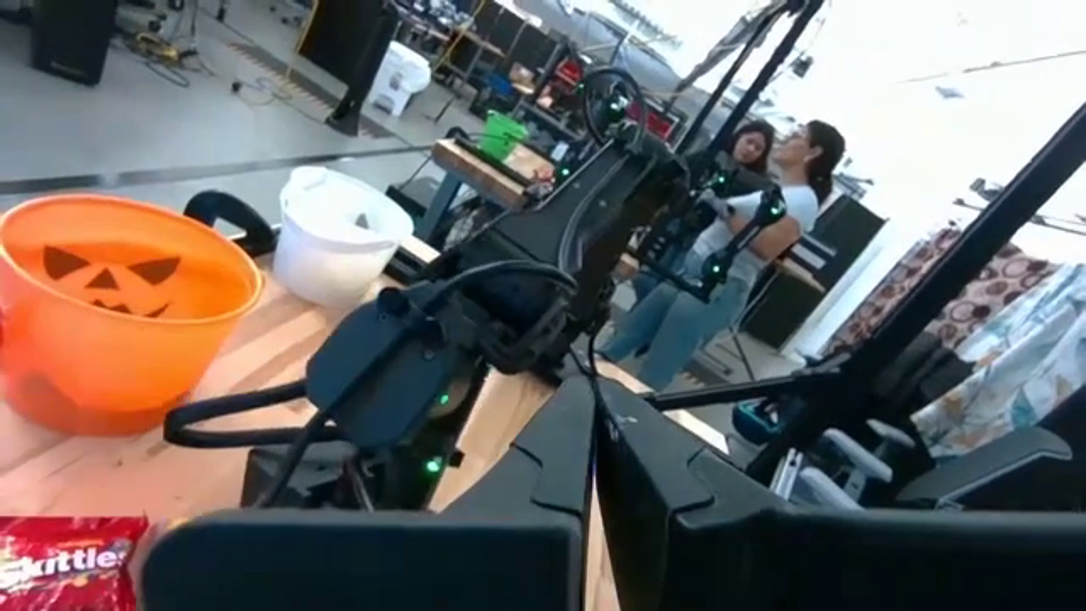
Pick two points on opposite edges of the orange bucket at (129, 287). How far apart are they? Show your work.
True size ≈ 17.1 cm
Opposite edges: (131, 201), (131, 433)
Size in pixels = 433 − 201 = 232 px
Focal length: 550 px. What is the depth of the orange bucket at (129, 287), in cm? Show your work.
Distance from the camera = focal length × true size / size in pixels = 550 × 17.1 / 232 = 40.5 cm
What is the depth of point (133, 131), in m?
2.543
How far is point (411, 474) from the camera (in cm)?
30.5
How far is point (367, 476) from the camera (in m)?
0.283
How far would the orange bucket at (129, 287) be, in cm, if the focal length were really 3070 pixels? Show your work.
Distance from the camera = focal length × true size / size in pixels = 3070 × 17.1 / 232 = 226.3 cm
